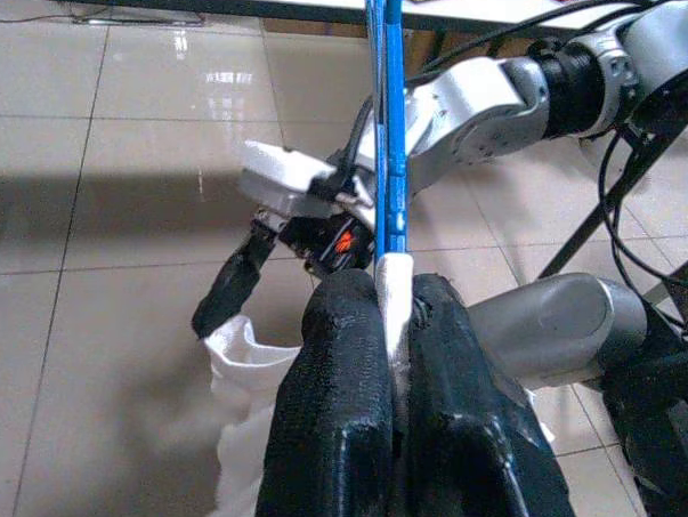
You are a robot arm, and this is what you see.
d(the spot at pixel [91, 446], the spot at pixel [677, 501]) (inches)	34.6
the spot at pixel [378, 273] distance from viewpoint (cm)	8.5
